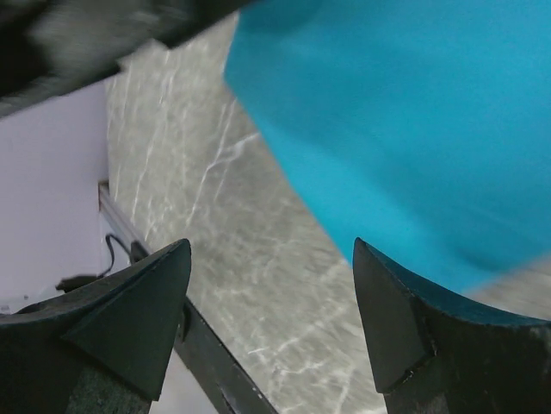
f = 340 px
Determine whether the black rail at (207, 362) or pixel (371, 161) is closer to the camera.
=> Pixel (371, 161)
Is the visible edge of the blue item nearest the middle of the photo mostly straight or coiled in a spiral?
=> That edge is mostly straight.
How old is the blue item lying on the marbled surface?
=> The photo can't show how old the blue item is.
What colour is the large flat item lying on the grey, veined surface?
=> Blue
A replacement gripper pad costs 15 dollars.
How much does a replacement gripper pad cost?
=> A replacement gripper pad costs 15 dollars.
